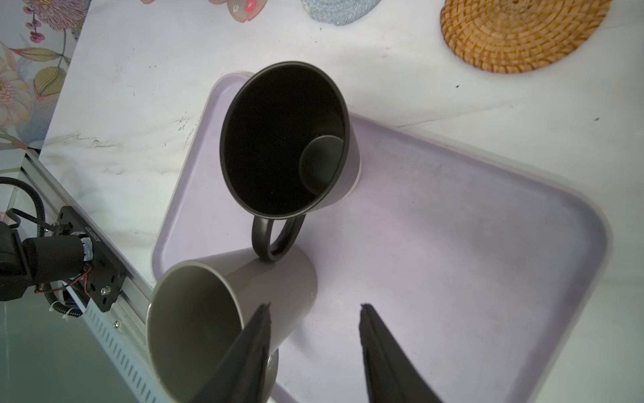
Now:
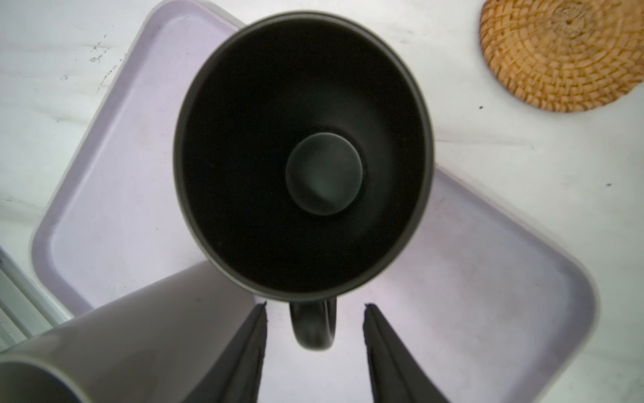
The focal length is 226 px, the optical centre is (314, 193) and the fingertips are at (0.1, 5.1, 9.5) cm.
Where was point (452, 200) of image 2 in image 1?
[449, 165]
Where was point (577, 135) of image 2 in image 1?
[551, 85]
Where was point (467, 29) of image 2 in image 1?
[432, 32]
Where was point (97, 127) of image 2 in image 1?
[185, 172]
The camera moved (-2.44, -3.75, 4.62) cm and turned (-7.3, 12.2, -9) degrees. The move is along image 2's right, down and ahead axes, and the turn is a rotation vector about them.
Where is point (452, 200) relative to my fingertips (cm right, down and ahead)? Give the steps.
Match in image 1: (449, 165)
Lens distortion: small
With the camera's turn undone = (449, 165) rotated by (7.3, -12.2, 9) degrees = (397, 156)
Disparity in x = 397 - 452 = -55 px
Pixels from centre = 397 - 314 = 83 px
Depth = (focal length * move right - pixels from centre * move ahead) / disparity = (226 * (-2.44) - 83 * 4.62) / (-55) = (-551.44 - 383.46) / (-55) = -934.9 / (-55) = 17.0 cm
Right of the camera = (x - centre x) * depth / focal length = (452 - 314) * 17.0 / 226 = 10.4 cm
Down from the camera = (y - centre y) * depth / focal length = (200 - 193) * 17.0 / 226 = 0.5 cm
Offset = (right, down, depth) - fingertips = (10.4, 0.5, 17.0) - (0.1, 5.1, 9.5) = (10.3, -4.6, 7.5) cm
Between the fingers? no
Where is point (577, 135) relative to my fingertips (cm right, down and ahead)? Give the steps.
Match in image 1: (551, 85)
Lens distortion: small
With the camera's turn undone = (551, 85) rotated by (7.3, -12.2, 9) degrees = (490, 102)
Disparity in x = 490 - 577 = -87 px
Pixels from centre = 490 - 314 = 176 px
Depth = (focal length * move right - pixels from centre * move ahead) / disparity = (226 * (-2.44) - 176 * 4.62) / (-87) = (-551.44 - 813.12) / (-87) = -1364.56 / (-87) = 15.7 cm
Right of the camera ~ 18.3 cm
Down from the camera ~ -3.7 cm
Offset = (right, down, depth) - fingertips = (18.3, -3.7, 15.7) - (0.1, 5.1, 9.5) = (18.2, -8.8, 6.2) cm
Between the fingers? no
